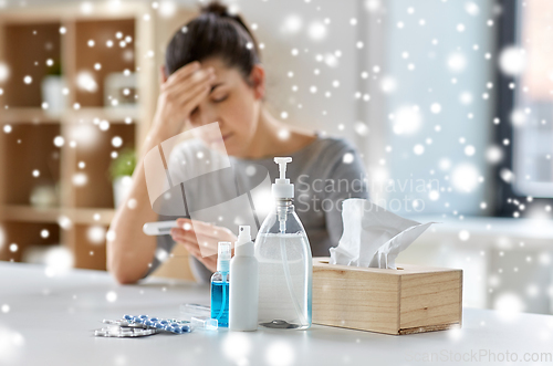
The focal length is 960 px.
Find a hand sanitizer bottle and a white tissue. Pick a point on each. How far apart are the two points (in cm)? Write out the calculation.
Hand sanitizer bottle: at (284, 261), depth ≈ 120.3 cm
White tissue: at (373, 236), depth ≈ 126.5 cm
Difference in the image plane ≈ 12.0 cm
Depth difference = 126.5 - 120.3 = 6.2 cm
Straight-line distance = √(difference in the image plane² + depth difference²) = √(12.0² + 6.2²) = 13.5 cm
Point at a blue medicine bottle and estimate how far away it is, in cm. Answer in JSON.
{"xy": [221, 285], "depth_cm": 121.8}
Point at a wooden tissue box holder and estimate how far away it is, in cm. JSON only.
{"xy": [386, 297], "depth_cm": 118.7}
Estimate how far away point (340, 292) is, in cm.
123.3
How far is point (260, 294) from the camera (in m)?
1.21
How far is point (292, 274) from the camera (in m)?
1.20
